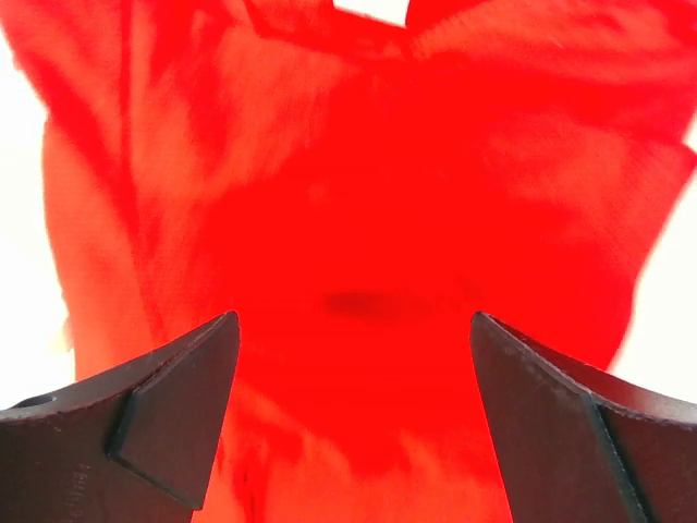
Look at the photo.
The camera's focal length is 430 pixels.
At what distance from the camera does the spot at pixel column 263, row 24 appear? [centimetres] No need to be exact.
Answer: Its depth is about 17 cm.
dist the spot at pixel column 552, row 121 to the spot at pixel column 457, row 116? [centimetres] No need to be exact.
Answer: That's roughly 4 cm.
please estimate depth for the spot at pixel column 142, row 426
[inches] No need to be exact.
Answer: Depth: 3 in.
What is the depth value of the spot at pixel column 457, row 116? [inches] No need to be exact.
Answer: Somewhere near 7 in.
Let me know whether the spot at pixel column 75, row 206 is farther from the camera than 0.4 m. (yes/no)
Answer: No
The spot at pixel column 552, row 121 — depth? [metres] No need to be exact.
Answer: Roughly 0.16 m.
